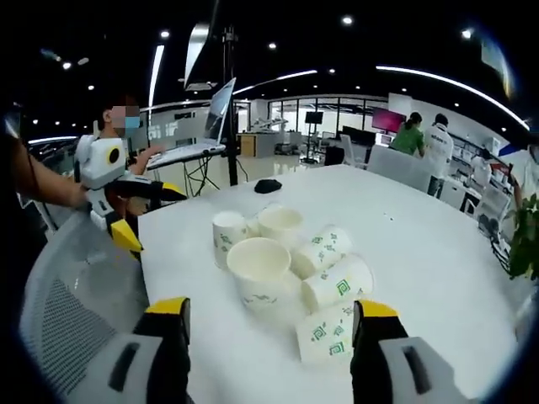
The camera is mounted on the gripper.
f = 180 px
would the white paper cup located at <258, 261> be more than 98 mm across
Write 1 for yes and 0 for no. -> 0
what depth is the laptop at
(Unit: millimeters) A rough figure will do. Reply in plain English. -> Roughly 526 mm.
